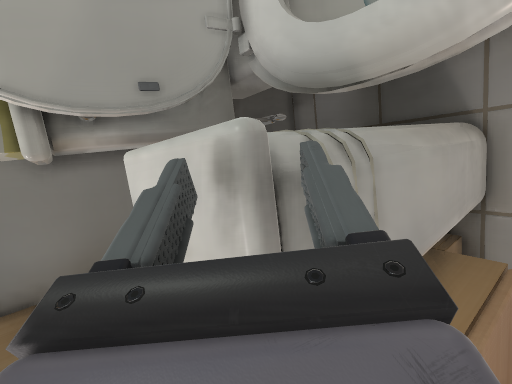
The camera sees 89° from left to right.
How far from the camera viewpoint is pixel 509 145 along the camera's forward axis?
1.586 feet

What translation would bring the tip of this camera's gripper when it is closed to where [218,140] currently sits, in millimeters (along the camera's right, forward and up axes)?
(-16, 3, 19)

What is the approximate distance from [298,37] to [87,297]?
1.217 ft

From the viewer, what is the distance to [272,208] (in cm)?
15.8

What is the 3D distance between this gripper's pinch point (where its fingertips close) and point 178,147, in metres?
0.081

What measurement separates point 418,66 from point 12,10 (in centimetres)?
44.5

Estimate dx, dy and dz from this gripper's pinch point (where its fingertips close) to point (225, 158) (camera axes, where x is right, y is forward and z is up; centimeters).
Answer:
(-1.2, 0.1, 0.7)

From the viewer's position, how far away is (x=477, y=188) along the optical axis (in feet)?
1.569

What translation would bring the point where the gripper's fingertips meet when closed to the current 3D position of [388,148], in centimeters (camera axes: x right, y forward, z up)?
(14.3, 11.7, 3.3)

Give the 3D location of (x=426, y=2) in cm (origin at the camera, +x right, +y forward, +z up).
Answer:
(14.8, 22.6, 16.4)

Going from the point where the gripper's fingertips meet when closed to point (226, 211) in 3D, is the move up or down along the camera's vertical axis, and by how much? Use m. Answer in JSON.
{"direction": "down", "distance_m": 0.025}

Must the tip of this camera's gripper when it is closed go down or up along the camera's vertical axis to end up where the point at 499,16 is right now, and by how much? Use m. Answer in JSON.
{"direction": "up", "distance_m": 0.123}

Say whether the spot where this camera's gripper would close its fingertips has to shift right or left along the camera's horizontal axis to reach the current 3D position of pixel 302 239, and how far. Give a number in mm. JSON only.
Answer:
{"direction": "right", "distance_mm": 39}

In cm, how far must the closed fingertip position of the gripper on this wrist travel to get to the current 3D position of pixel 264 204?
2.3

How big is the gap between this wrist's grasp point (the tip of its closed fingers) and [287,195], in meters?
0.037

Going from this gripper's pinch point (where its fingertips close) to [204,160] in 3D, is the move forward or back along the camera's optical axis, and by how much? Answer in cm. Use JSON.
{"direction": "forward", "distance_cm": 2.3}

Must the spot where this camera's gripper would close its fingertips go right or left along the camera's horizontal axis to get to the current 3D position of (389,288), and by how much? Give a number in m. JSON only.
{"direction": "right", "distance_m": 0.034}

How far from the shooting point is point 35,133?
12.95 inches

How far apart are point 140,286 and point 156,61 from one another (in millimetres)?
385

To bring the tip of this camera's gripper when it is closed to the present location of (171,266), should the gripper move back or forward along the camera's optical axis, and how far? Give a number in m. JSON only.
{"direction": "back", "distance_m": 0.084}
